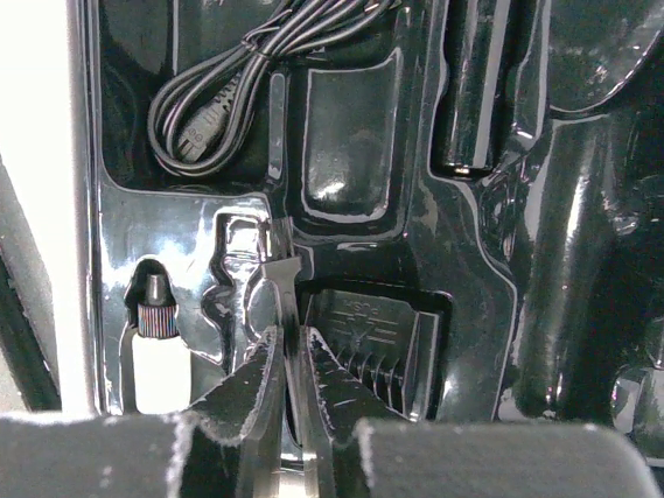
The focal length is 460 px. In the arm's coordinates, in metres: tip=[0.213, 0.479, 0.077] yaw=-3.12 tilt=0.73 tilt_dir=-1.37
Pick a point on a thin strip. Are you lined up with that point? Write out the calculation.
Thin strip: at (281, 286)
Spot straight below the gripper: (294, 330)
Gap right in the image ≈ -0.003 m
Gap up in the image ≈ 0.016 m
Image right, in the arm's axes = (cos(yaw), sin(yaw)) = (cos(-3.12), sin(-3.12)) = (-1.000, -0.022)
Image up, in the arm's axes = (-sin(yaw), cos(yaw)) = (0.022, -1.000)
Move = gap right × image right + gap up × image up = -0.003 × (-1.000, -0.022) + 0.016 × (0.022, -1.000) = (0.003, -0.016) m
New position = tip + move = (0.213, 0.479) + (0.003, -0.016) = (0.216, 0.463) m
Distance to move = √(0.003² + (-0.016)²) = 0.016 m
Lined up (within 0.02 m)? 0.016 < 0.02, so yes
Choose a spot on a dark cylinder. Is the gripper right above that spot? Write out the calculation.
Dark cylinder: at (473, 93)
Spot straight below the gripper: (294, 330)
Gap right in the image ≈ 0.055 m
Gap up in the image ≈ 0.074 m
Image right, in the arm's axes = (cos(yaw), sin(yaw)) = (cos(-3.12), sin(-3.12)) = (-1.000, -0.022)
Image up, in the arm's axes = (-sin(yaw), cos(yaw)) = (0.022, -1.000)
Move = gap right × image right + gap up × image up = 0.055 × (-1.000, -0.022) + 0.074 × (0.022, -1.000) = (-0.053, -0.075) m
New position = tip + move = (0.213, 0.479) + (-0.053, -0.075) = (0.160, 0.404) m
Distance to move = √((-0.053)² + (-0.075)²) = 0.092 m
Lined up (within 0.02 m)? 0.092 ≥ 0.02, so no
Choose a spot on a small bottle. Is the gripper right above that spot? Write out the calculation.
Small bottle: at (156, 344)
Spot straight below the gripper: (294, 330)
Gap right in the image ≈ -0.051 m
Gap up in the image ≈ -0.007 m
Image right, in the arm's axes = (cos(yaw), sin(yaw)) = (cos(-3.12), sin(-3.12)) = (-1.000, -0.022)
Image up, in the arm's axes = (-sin(yaw), cos(yaw)) = (0.022, -1.000)
Move = gap right × image right + gap up × image up = -0.051 × (-1.000, -0.022) + (-0.007) × (0.022, -1.000) = (0.051, 0.008) m
New position = tip + move = (0.213, 0.479) + (0.051, 0.008) = (0.264, 0.487) m
Distance to move = √(0.051² + 0.008²) = 0.052 m
Lined up (within 0.02 m)? 0.052 ≥ 0.02, so no
